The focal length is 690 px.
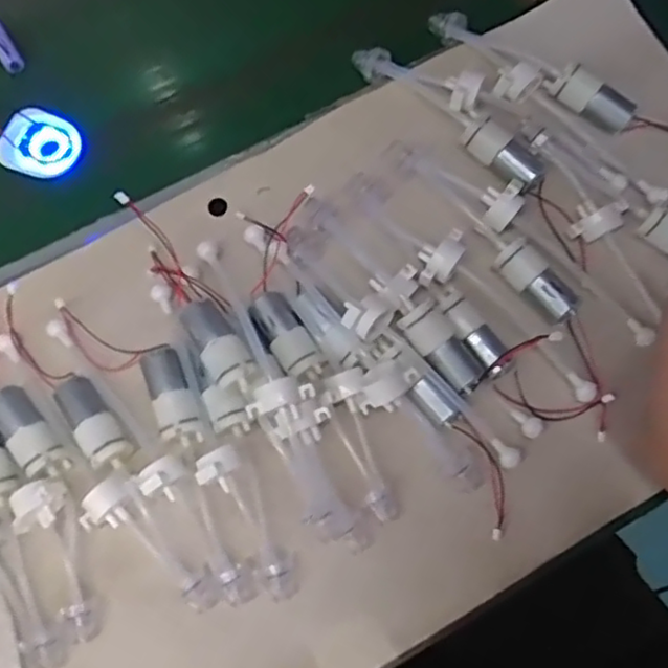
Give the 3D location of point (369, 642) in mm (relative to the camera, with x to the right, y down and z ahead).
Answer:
(21, 183, 410)

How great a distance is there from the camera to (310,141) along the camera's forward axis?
491 mm

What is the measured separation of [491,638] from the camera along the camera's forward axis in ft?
1.775

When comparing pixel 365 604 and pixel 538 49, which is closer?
pixel 365 604

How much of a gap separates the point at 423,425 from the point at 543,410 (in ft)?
0.263

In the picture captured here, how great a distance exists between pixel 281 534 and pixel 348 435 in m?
0.073

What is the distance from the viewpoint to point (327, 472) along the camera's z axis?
415 mm

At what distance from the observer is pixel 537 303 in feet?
1.484

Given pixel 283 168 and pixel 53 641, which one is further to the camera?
pixel 283 168

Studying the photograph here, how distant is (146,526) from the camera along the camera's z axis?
421mm

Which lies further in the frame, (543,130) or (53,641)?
(543,130)

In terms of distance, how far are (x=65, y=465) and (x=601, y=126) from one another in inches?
16.92

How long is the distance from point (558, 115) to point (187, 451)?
343 millimetres

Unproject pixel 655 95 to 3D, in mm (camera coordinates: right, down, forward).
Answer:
(222, -164, 477)

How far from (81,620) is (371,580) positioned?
171 millimetres

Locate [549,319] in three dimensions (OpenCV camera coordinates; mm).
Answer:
(141, -9, 452)

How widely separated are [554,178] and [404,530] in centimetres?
25.7

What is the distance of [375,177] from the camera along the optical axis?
0.473 m

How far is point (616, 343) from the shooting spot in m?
0.454

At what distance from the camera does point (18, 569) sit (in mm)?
415

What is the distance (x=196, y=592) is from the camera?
0.409 metres
